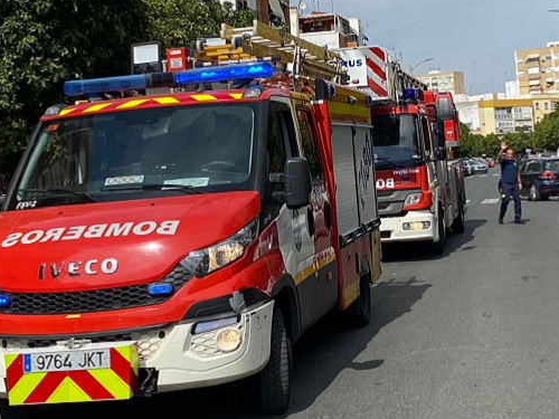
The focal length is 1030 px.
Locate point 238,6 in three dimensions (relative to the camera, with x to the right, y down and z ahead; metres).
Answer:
(-2.35, -11.77, 59.64)

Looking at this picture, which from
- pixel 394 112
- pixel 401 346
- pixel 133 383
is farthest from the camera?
pixel 394 112

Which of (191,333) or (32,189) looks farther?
(32,189)

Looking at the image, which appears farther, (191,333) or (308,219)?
(308,219)

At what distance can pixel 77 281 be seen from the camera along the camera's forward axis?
19.5 ft

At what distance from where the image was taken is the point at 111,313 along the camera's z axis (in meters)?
5.94

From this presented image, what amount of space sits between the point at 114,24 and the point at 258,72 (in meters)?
8.77

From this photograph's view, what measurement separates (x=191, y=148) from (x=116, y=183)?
560mm

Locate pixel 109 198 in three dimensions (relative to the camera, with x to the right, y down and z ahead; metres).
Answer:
(-1.11, -0.07, 6.82)

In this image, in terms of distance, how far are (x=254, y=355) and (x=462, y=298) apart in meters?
5.96

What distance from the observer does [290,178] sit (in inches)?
268

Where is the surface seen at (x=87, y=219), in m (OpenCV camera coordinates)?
(-1.17, 0.06, 6.38)

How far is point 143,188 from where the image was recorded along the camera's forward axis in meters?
6.88

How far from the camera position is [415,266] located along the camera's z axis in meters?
15.4

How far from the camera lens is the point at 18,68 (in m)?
14.6

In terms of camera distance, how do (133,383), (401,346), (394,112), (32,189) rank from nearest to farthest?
(133,383), (32,189), (401,346), (394,112)

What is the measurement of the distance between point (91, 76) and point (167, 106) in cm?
903

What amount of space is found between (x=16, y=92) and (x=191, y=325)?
962 cm

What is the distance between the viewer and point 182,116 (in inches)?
284

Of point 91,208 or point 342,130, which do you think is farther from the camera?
point 342,130

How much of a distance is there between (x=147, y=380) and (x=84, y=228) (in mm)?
998

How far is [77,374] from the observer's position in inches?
233

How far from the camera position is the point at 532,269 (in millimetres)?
14298
